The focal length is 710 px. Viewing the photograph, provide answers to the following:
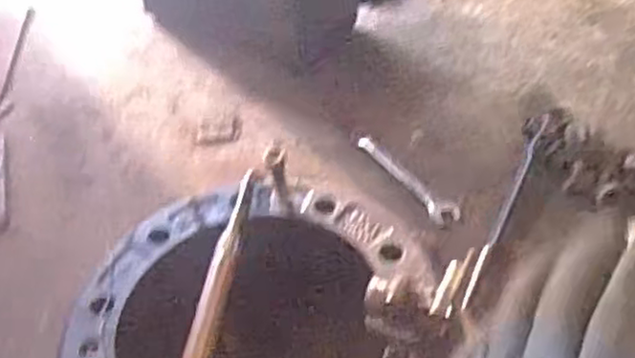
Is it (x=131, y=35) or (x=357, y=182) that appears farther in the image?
(x=131, y=35)

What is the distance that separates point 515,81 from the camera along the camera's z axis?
1.354 meters

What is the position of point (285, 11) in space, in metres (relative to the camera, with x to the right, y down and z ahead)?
(-0.061, -0.319, 1.351)

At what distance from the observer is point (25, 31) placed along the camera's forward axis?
1575mm

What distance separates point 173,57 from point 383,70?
446 mm

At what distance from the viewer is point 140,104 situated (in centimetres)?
139.3

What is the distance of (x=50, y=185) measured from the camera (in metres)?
1.279

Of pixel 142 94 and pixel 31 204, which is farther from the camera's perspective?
pixel 142 94

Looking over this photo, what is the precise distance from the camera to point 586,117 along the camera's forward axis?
4.157ft

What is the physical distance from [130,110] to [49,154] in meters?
0.172

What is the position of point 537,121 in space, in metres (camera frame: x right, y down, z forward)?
(0.373, -0.098, 1.199)

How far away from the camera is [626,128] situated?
1237mm

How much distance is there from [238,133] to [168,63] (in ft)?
0.938

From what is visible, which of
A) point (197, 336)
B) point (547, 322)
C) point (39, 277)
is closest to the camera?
point (547, 322)

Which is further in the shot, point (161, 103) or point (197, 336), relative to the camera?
point (161, 103)

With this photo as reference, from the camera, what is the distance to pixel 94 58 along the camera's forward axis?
4.910 feet

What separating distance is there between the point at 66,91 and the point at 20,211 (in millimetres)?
290

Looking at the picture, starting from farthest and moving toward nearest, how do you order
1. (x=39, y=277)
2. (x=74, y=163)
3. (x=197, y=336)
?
(x=74, y=163) > (x=39, y=277) > (x=197, y=336)

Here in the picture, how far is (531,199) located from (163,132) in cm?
67.5

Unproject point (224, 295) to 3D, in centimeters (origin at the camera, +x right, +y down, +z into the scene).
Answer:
(-9.9, 12.4, 75.6)

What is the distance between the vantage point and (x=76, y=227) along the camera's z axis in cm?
122.3

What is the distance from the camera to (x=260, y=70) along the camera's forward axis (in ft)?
4.716

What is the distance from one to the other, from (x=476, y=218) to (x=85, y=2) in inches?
41.62
